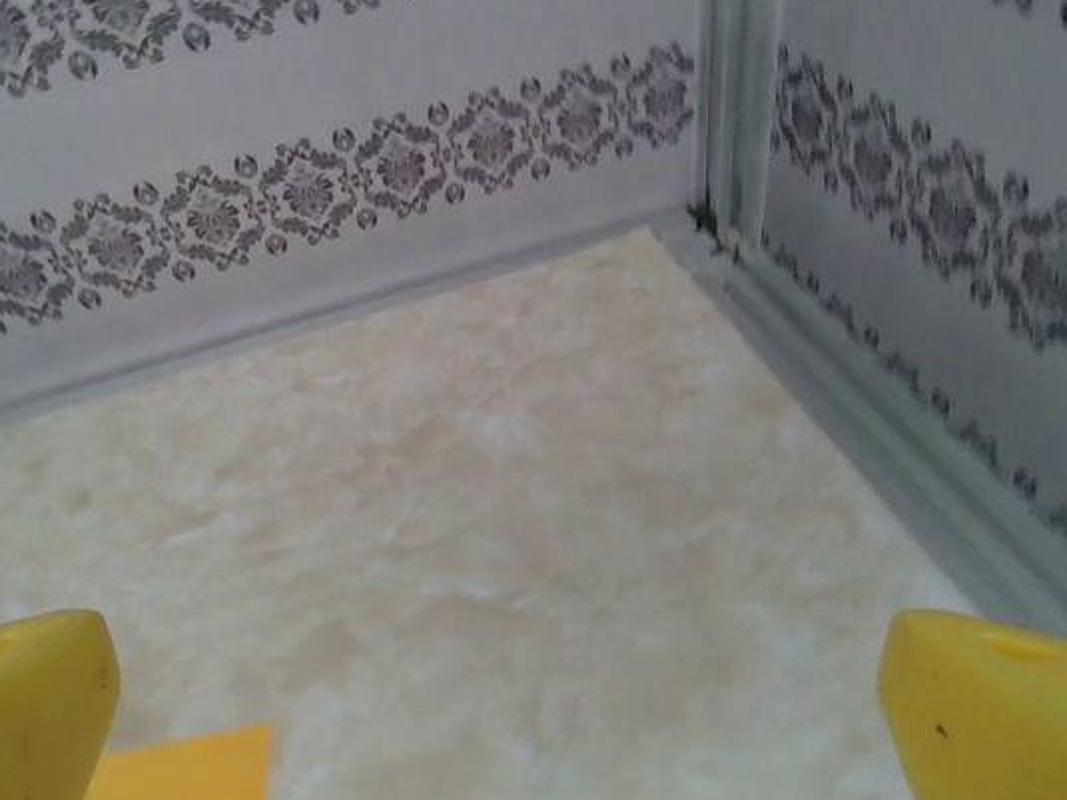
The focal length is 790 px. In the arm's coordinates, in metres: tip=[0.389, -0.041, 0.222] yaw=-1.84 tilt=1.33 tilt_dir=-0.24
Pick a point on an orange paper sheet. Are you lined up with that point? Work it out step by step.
Orange paper sheet: pixel (208, 777)
Going straight down, the gripper lands: below the picture
Gap right in the picture ≈ -0.129 m
Gap up in the picture ≈ 0.072 m
Picture right, in the arm's axes = (cos(yaw), sin(yaw)) = (cos(-1.84), sin(-1.84)) = (-0.266, -0.964)
Picture up, in the arm's axes = (-sin(yaw), cos(yaw)) = (0.964, -0.266)
Move = gap right * picture right + gap up * picture up = -0.129 * (-0.266, -0.964) + 0.072 * (0.964, -0.266) = (0.104, 0.105) m
Target = tip + move = (0.389, -0.041) + (0.104, 0.105) = (0.493, 0.064) m
Length of the move = sqrt(0.104^2 + 0.105^2) = 0.148 m
Lined up (within 0.02 m)? 0.148 >= 0.02, so no
